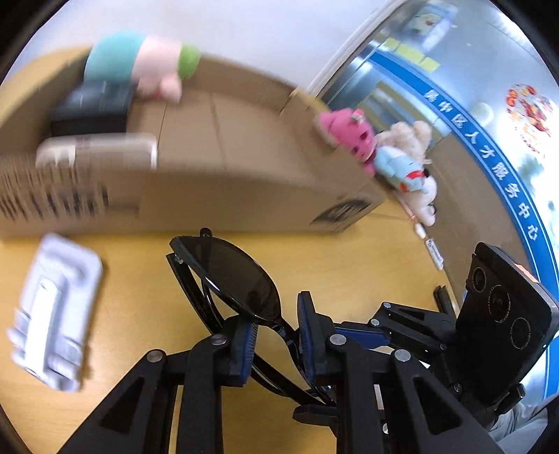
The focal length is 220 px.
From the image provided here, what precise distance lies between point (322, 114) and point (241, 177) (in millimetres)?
510

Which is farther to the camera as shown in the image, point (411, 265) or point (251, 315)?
point (411, 265)

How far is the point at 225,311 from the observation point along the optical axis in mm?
159

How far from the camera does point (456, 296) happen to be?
542 millimetres

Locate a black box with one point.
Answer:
(91,108)

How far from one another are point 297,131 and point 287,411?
0.44 meters

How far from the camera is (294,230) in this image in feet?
0.79

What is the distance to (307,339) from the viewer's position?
0.08m

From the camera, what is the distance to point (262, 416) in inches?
4.90

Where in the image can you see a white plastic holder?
(53, 314)

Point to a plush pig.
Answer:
[154,67]

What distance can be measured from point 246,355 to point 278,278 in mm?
135

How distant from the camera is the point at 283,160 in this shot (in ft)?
1.05

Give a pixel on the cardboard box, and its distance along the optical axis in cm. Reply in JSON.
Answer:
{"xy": [223, 174], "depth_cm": 12.5}

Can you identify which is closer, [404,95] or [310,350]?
[310,350]

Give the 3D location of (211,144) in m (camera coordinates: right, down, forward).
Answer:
(-0.090, -0.127, 0.253)

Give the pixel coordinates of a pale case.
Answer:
[98,148]

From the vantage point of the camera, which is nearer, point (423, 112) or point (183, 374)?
point (183, 374)

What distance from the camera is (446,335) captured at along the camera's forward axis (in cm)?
11.0

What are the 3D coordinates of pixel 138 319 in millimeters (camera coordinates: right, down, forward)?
(-99, 55, 120)

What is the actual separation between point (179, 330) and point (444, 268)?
79.6 cm

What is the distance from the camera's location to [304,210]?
202 millimetres
